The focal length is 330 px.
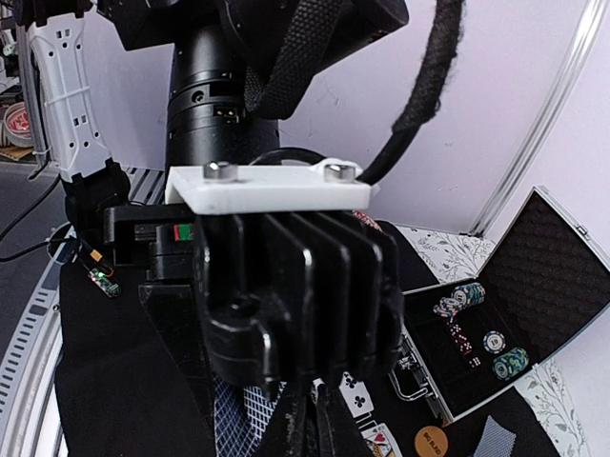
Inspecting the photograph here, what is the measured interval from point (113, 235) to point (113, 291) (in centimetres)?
33.8

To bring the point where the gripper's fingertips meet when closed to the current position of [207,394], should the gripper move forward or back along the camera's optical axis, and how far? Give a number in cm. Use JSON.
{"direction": "forward", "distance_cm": 2.1}

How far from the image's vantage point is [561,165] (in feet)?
1.65

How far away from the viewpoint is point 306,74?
0.09 metres

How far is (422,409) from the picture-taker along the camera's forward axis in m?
0.36

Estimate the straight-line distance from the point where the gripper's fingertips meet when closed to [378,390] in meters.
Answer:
0.33

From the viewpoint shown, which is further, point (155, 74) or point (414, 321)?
point (155, 74)

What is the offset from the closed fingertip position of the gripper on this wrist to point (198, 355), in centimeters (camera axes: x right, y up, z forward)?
(-4.2, 0.4, 1.8)

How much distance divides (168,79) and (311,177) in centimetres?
54.2

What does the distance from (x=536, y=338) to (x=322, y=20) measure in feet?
1.79

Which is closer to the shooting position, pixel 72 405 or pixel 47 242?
pixel 72 405

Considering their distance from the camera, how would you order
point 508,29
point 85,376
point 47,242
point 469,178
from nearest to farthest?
point 85,376
point 47,242
point 508,29
point 469,178

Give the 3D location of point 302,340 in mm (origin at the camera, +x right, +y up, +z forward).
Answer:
(-1, -16, 43)

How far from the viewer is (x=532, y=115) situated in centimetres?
54.5

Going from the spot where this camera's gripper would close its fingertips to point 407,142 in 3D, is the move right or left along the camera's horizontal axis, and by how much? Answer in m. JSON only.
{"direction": "right", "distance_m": 0.021}

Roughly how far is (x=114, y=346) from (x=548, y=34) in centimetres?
87.0

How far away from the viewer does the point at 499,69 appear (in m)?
0.49

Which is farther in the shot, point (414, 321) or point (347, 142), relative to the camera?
point (347, 142)

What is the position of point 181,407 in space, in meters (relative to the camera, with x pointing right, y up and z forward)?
(-0.138, -0.199, 0.302)

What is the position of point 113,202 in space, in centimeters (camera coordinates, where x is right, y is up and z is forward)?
(-24.2, 3.0, 35.9)

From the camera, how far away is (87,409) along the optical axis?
0.25 metres

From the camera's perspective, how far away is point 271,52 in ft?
0.36

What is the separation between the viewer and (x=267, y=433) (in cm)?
6.4

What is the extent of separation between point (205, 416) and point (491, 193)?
0.76 metres

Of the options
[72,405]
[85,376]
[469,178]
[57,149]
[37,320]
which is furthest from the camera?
[469,178]

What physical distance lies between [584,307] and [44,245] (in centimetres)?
80.5

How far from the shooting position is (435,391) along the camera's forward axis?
1.140 ft
